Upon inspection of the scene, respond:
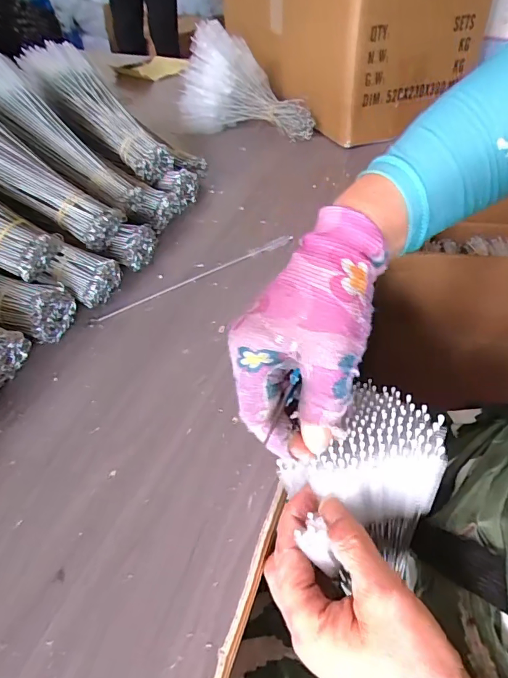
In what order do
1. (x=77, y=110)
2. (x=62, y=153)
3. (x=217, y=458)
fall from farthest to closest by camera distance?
(x=77, y=110), (x=62, y=153), (x=217, y=458)

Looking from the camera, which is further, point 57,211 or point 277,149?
point 277,149

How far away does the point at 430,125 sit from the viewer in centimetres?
25.3

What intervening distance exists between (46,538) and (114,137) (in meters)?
0.454

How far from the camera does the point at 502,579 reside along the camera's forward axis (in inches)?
9.36

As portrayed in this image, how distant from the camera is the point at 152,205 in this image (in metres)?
0.502

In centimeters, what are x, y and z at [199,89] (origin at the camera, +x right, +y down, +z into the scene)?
(-8.7, -40.1, 69.9)

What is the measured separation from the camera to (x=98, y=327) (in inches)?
16.15

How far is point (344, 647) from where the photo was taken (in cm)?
20.9

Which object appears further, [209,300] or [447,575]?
[209,300]

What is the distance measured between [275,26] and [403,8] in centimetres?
44.0

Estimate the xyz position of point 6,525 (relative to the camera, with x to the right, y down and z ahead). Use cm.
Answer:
(-15.4, 11.6, 28.2)

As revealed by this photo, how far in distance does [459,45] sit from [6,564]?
0.810m

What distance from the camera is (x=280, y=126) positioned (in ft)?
2.326

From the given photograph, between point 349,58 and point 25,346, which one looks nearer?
point 25,346

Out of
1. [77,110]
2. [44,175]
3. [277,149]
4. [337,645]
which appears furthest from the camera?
[277,149]

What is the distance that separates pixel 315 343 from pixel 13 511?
222mm

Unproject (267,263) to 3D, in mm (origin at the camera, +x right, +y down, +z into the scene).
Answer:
(15, -82, 472)

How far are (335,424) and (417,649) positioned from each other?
0.349 ft

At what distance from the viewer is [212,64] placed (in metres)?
0.687

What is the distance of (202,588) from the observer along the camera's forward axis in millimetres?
256

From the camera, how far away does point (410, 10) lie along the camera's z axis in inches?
22.84

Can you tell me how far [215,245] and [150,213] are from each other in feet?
0.277
